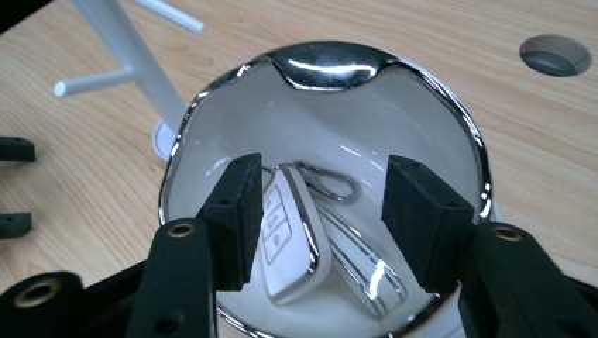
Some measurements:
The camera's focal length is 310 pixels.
Q: What is the Euclidean distance between the spot at pixel <33, 80> and the white car key fob at <292, 233> in centimetres?
A: 36 cm
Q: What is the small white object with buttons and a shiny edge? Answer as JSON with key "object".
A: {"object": "key fob"}
Q: From the camera, how far is the spot at pixel <287, 120> in centimetres?
A: 16 cm
Q: Okay, how far behind the white car key fob at <292, 233> does the spot at pixel <578, 195> sit in centimetres?
A: 4 cm
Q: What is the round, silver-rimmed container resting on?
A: A wooden table
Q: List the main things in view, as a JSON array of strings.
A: ["bowl", "key fob", "metal clip", "white rack with pegs", "table", "gripper"]
